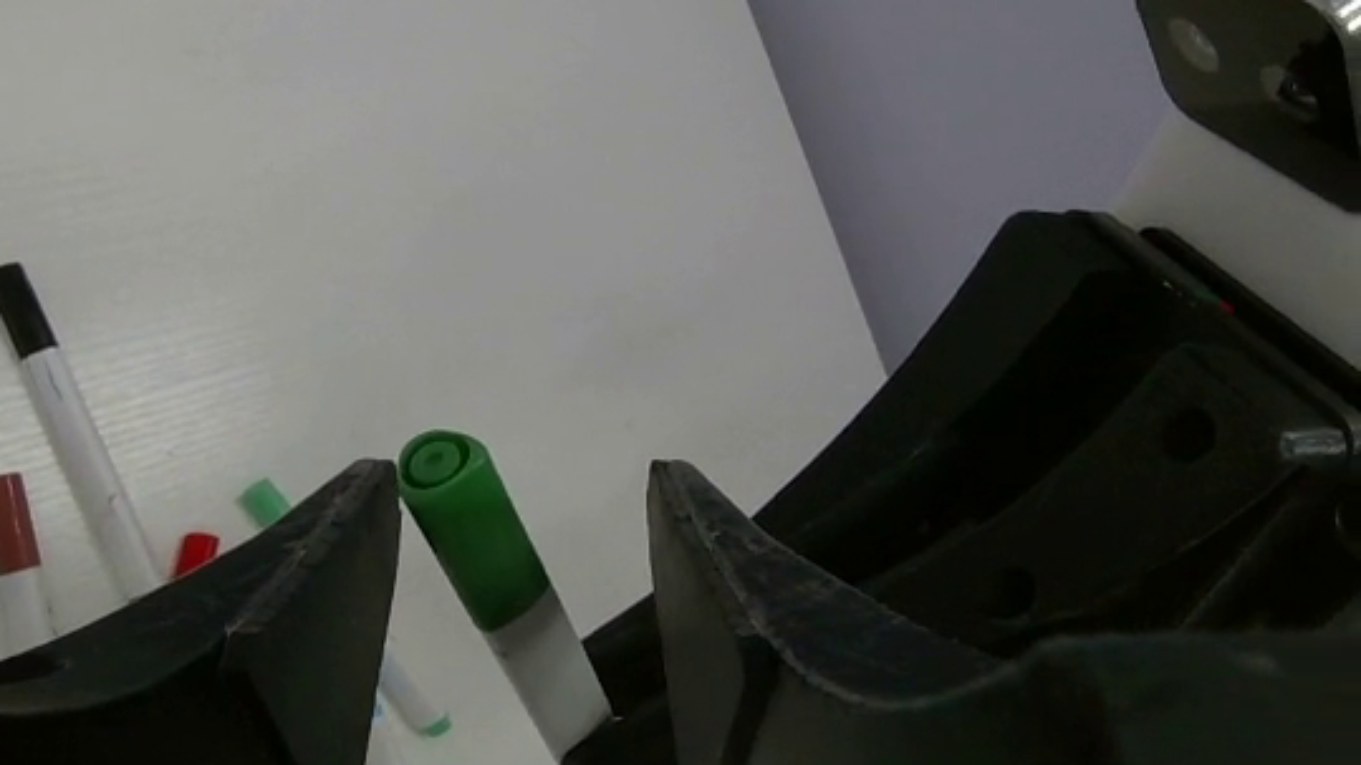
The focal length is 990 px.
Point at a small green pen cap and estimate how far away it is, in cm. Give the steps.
Location: (448, 480)
Edges: (433, 547), (512, 502)
Apparent size = sqrt((512 - 433)**2 + (547 - 502)**2) = 91 px
True size ~ 1.2 cm
Depth = focal length * true size / apparent size = 990 * 1.2 / 91 = 13.1 cm
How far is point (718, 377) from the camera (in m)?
0.577
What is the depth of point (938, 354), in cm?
16.8
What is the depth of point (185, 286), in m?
0.364
